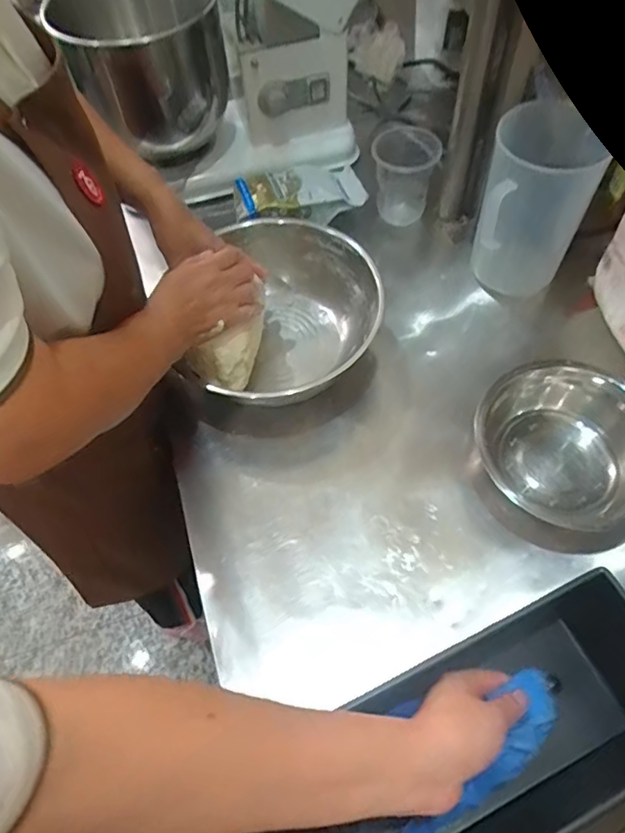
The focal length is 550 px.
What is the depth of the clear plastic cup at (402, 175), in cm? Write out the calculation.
Opposite edges: (405, 124), (405, 226)
Physical span: about 15.2 cm
Span in the image = 226 - 124 = 102 px
Distance from the camera = focal length * physical span / span in the image = 550 * 15.2 / 102 = 82.0 cm
